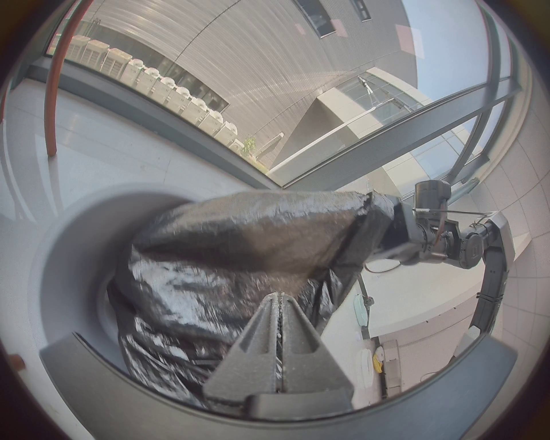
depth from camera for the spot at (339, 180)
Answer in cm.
roughly 73.9 cm
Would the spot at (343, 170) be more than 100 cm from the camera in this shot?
no
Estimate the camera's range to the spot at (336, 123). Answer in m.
roughly 0.589 m
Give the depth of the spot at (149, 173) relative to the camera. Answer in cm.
roughly 30.9 cm
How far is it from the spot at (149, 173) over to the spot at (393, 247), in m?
roughly 0.521 m
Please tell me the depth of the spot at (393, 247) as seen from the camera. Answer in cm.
roughly 14.4 cm
